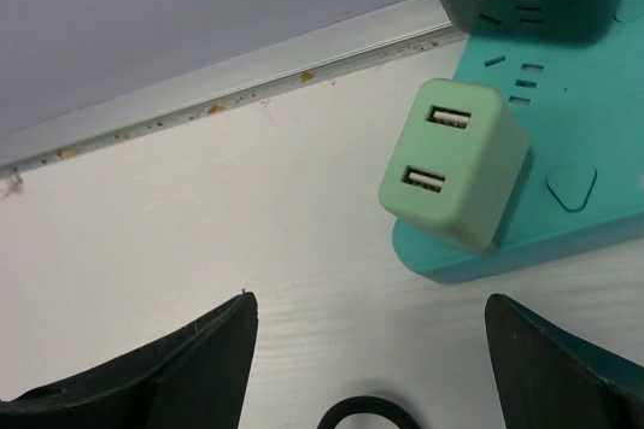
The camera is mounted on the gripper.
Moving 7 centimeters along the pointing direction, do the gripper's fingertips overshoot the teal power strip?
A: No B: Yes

B: Yes

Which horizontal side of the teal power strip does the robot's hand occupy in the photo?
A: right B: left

B: left

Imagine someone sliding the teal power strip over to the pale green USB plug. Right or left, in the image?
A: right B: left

B: left

